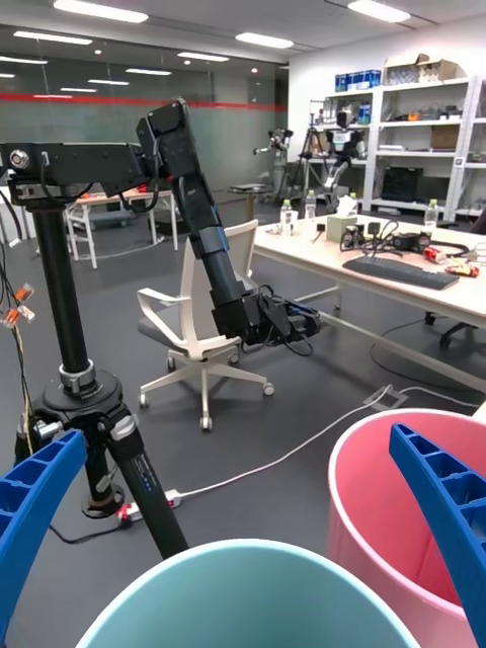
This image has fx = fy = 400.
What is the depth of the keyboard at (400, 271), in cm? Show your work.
Physical size ≈ 43.0 cm
Edge pixels: (348, 261), (454, 283)
Apparent size = √((454 − 348)² + (283 − 261)²) = 108 px
Distance from the camera = focal length × physical size ÷ apparent size = 400 × 43.0 ÷ 108 = 159.3 cm
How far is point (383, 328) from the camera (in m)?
2.896
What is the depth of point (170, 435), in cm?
188.3
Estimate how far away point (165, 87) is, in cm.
662.7
